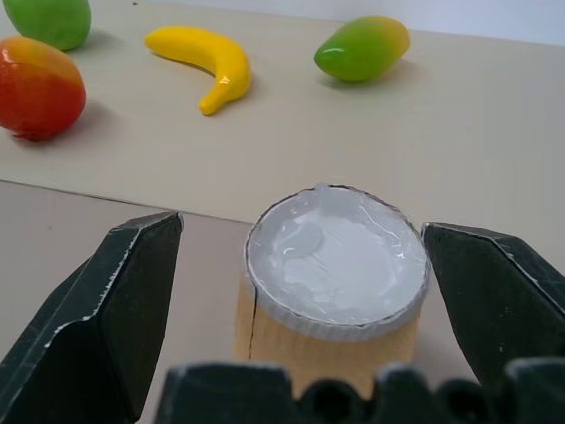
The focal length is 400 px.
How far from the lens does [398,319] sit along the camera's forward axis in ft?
0.307

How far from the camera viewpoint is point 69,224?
234 mm

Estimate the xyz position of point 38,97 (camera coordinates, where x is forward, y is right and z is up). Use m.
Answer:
(0.263, -0.167, 0.078)

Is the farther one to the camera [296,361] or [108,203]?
[108,203]

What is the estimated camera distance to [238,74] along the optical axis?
0.347 metres

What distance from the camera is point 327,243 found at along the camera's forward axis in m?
0.106

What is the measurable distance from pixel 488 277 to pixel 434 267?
0.090 feet

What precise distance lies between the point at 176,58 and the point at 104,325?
0.393 metres

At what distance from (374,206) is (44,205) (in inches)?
8.50

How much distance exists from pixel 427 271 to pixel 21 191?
262 millimetres

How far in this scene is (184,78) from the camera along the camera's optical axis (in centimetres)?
40.0

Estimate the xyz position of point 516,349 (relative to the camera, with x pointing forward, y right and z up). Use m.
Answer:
(0.068, 0.040, -0.024)

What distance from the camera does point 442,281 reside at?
0.099m

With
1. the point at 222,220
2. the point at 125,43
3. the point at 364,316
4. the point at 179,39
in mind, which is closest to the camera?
the point at 364,316

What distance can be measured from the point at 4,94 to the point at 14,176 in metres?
0.055

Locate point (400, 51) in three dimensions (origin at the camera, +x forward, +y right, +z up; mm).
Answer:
(375, 112, 153)

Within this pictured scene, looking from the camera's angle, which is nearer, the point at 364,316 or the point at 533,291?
the point at 533,291

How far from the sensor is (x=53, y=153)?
28.7 cm

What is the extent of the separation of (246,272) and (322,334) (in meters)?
0.028

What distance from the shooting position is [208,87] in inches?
15.14

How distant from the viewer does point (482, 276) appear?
0.259 feet

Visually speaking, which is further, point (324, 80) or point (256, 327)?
point (324, 80)

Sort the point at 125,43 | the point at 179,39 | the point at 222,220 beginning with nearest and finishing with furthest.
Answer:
the point at 222,220 < the point at 179,39 < the point at 125,43
